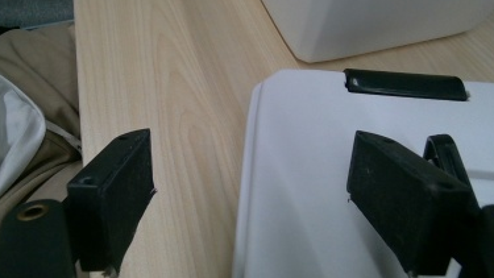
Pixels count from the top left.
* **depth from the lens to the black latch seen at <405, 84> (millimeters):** 168
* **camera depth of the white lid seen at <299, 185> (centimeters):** 14
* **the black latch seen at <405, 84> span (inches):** 3
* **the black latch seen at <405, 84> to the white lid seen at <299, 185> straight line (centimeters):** 9
